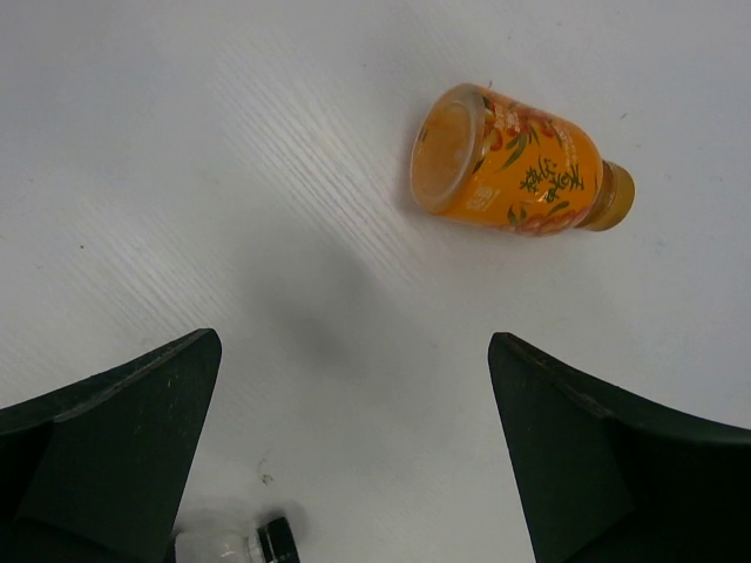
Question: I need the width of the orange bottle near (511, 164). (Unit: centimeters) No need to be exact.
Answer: I'd put it at 6 cm.

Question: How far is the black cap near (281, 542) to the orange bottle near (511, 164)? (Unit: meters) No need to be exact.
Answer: Best guess: 0.24 m.

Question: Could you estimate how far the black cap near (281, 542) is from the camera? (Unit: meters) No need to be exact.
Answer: I'd estimate 0.26 m.

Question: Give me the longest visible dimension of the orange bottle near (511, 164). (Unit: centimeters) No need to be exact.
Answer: Around 12 cm long.

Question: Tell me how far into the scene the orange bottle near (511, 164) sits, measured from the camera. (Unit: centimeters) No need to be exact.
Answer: Depth: 20 cm.

